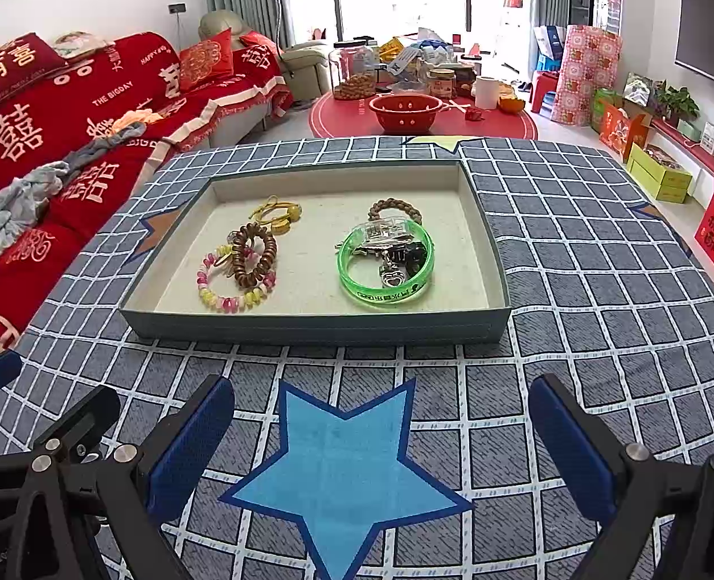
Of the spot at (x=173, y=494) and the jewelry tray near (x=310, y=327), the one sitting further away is the jewelry tray near (x=310, y=327).
